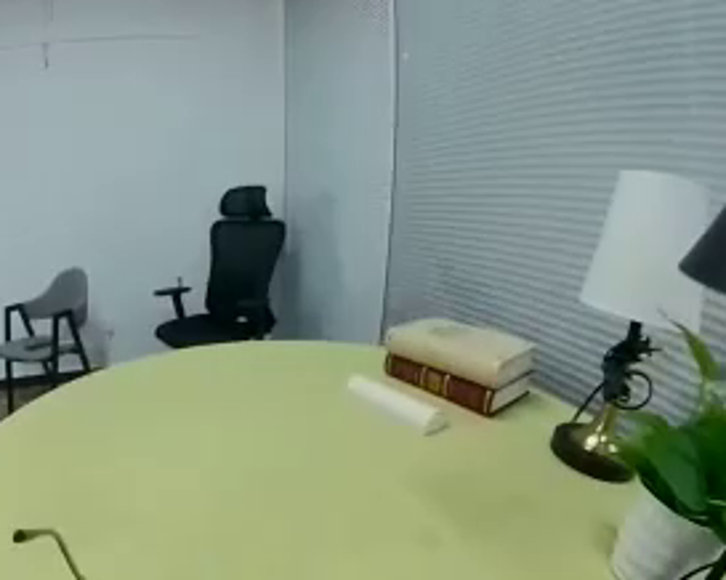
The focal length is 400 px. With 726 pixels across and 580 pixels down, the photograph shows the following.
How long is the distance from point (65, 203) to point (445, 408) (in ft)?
7.659

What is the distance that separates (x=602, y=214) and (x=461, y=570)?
760 millimetres

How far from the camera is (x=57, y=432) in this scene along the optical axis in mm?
415

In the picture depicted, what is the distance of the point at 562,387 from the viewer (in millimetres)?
885

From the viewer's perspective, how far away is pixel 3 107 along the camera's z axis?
1.706m

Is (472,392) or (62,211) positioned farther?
(62,211)

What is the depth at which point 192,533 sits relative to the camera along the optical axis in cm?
29.6

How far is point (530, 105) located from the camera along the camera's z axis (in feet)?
3.170

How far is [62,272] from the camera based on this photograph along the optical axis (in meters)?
1.824

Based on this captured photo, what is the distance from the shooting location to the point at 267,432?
506mm

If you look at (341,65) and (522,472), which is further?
(341,65)

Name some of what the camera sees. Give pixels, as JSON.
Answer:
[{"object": "glasses", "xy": [73, 570]}]

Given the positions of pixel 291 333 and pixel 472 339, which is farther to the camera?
pixel 291 333

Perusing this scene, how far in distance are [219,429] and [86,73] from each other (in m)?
2.459

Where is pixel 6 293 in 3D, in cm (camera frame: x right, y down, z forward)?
(-205.0, -8.9, 178.4)

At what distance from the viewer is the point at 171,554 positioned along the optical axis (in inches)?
10.46

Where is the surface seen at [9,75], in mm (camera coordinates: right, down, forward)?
(-1883, -1396, 1701)

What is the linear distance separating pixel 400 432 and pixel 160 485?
1.098 ft
